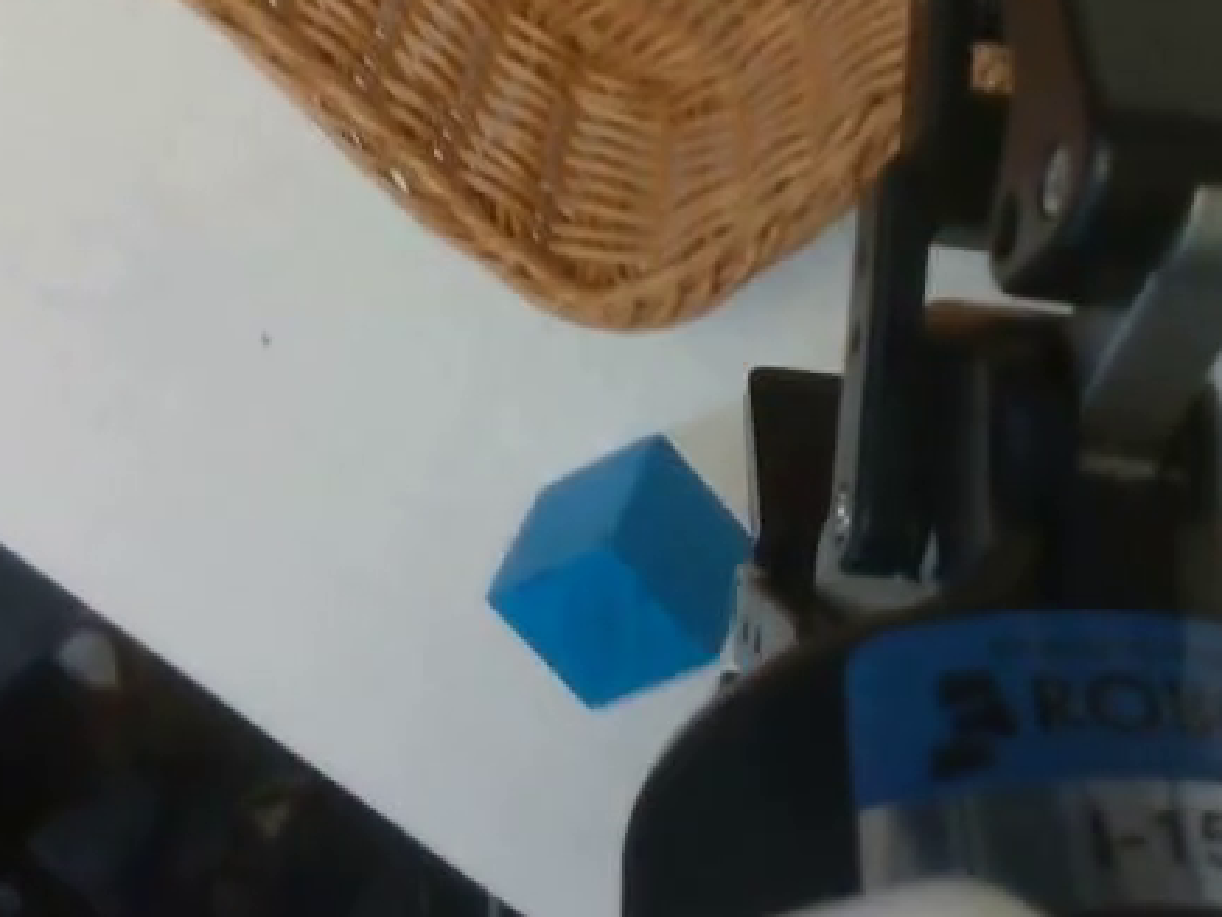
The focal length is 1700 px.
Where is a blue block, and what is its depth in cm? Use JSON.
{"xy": [612, 584], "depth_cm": 45.9}
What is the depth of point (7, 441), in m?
0.581
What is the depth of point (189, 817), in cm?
185.8
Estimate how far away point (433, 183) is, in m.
0.384
